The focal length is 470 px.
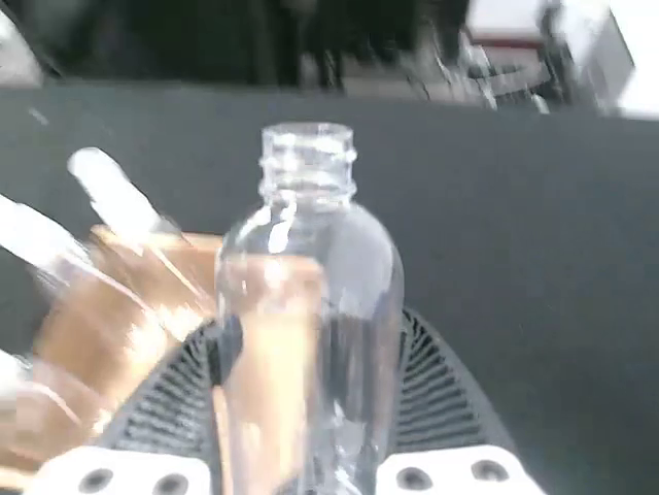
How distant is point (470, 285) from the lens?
32.3 cm

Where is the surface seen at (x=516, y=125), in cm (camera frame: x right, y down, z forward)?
(16.6, -10.1, 40.3)

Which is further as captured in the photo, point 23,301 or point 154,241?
point 23,301

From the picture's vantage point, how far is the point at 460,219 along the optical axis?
354 millimetres

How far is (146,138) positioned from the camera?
0.433 m

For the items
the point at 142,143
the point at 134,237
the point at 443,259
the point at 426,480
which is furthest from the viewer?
the point at 142,143

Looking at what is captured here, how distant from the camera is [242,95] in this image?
0.458m

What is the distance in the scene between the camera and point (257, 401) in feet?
0.361

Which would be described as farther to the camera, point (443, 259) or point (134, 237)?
point (443, 259)

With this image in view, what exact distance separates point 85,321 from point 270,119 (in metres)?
0.240

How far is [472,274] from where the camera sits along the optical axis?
327mm

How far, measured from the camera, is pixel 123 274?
28.5cm

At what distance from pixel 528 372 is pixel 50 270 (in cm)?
27.9

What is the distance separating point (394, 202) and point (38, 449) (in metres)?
0.287

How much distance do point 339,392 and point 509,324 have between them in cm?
22.8

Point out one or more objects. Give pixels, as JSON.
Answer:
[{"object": "clear open-necked bottle", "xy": [309, 279]}]

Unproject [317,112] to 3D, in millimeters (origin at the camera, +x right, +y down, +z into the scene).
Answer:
(-5, -121, 434)

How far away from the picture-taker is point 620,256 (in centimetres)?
32.7
